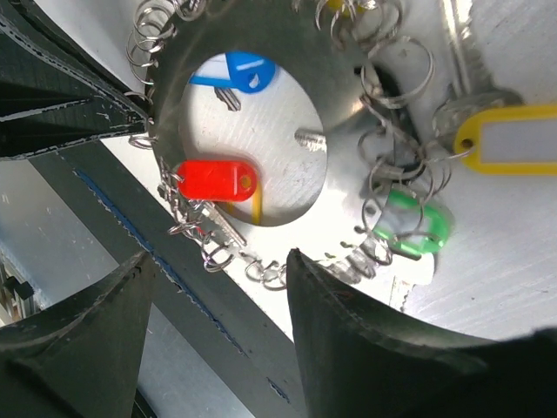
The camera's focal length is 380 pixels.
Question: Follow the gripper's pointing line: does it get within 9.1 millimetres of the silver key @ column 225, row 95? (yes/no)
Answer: No.

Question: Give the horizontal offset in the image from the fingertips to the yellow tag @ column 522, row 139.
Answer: 96 millimetres right.

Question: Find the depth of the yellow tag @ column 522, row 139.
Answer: About 117 millimetres.

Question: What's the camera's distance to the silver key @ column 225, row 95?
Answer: About 182 millimetres.

